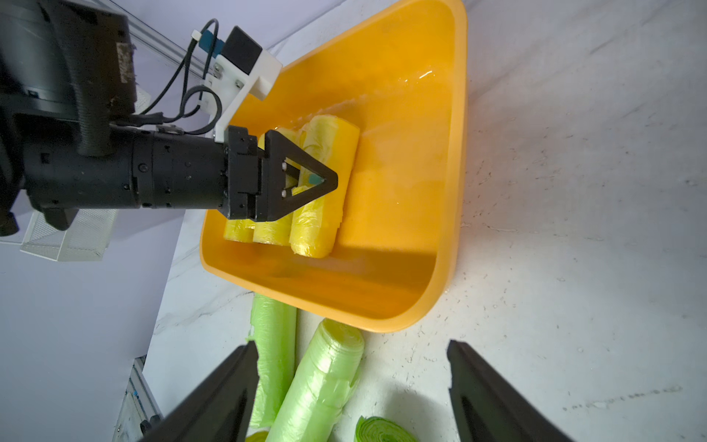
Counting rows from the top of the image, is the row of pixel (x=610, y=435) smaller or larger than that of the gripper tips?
larger
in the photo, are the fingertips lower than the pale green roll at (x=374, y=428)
no
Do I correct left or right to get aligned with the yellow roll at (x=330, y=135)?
left
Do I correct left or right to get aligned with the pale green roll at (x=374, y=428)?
right
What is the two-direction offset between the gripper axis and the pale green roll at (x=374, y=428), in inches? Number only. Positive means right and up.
[0.7, -5.4]
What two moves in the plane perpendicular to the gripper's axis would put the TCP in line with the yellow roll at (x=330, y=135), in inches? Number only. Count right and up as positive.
[-0.9, 1.6]
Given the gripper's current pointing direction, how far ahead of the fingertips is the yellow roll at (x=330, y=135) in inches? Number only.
8.3
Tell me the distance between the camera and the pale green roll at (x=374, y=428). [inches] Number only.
7.6
